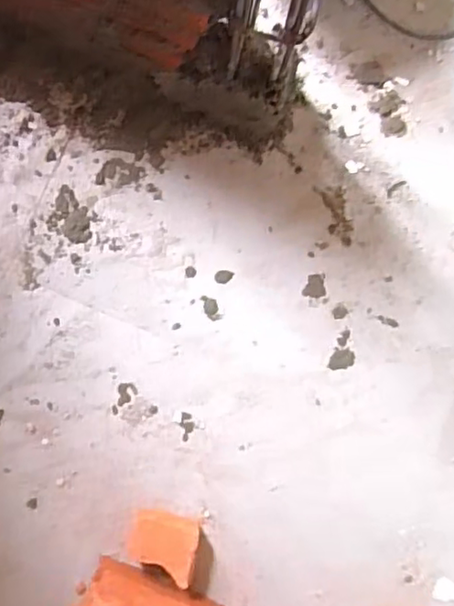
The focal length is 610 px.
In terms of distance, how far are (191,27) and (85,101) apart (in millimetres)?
248

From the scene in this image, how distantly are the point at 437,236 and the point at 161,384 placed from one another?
0.41 meters

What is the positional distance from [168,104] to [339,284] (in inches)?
12.68

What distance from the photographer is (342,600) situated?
31.55 inches

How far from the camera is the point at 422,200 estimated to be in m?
0.82

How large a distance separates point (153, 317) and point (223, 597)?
0.33m

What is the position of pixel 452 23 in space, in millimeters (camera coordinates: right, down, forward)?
(317, -395, 828)

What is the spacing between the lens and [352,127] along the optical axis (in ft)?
2.67

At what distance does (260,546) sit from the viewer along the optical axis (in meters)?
0.80

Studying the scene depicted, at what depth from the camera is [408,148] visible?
82.0 cm

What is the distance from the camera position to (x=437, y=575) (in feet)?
2.64

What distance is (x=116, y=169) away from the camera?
798 millimetres

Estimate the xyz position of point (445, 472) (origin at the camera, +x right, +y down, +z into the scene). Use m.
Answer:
(0.259, 0.194, 0.813)

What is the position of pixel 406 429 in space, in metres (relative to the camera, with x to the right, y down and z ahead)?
(0.217, 0.146, 0.814)

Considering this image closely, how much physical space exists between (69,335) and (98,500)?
0.20 m

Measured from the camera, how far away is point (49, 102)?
78.7cm

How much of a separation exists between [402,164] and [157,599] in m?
0.60

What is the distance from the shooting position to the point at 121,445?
2.621 ft
